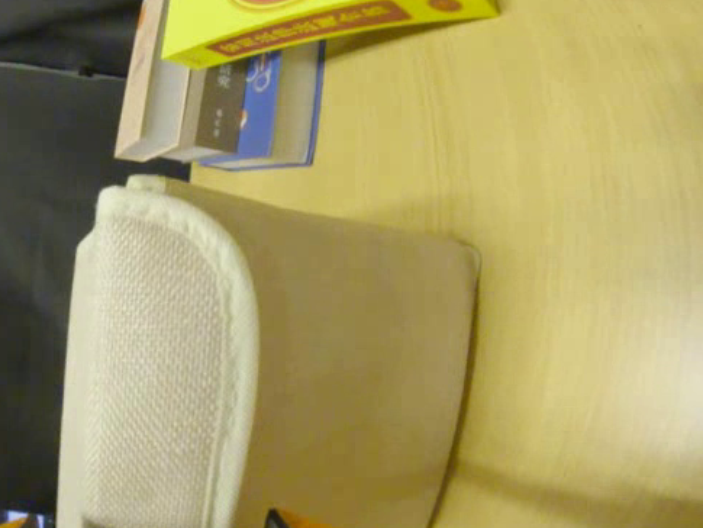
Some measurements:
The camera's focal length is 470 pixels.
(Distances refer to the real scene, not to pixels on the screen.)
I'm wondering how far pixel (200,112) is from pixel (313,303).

29.4 centimetres

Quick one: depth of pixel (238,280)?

11.7 centimetres

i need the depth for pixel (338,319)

16.5 centimetres

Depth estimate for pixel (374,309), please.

17.8 centimetres

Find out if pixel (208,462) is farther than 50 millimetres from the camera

Yes

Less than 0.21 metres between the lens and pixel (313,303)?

Yes

